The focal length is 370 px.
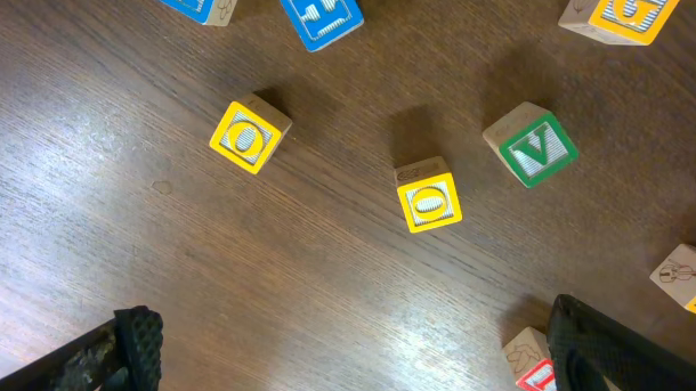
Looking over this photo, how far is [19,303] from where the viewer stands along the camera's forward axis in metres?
0.296

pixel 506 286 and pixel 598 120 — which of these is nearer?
pixel 598 120

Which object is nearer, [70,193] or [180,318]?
[70,193]

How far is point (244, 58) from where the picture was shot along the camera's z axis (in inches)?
8.24

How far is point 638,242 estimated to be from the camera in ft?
0.781

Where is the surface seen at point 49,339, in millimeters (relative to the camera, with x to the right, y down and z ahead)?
(-256, 123, 310)

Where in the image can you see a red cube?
(540, 368)

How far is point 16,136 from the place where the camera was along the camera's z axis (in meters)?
0.237

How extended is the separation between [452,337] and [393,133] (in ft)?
0.538

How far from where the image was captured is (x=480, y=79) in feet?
0.674

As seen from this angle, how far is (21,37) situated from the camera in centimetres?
21.2

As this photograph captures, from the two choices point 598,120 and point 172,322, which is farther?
point 172,322

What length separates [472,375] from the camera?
0.293 m

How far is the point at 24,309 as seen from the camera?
29.9 centimetres

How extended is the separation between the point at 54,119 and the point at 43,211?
7.3 centimetres

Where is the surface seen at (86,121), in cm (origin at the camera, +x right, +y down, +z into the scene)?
(-16.6, -4.7, 23.0)

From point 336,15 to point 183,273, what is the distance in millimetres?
210

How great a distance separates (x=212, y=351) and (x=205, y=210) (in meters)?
0.131
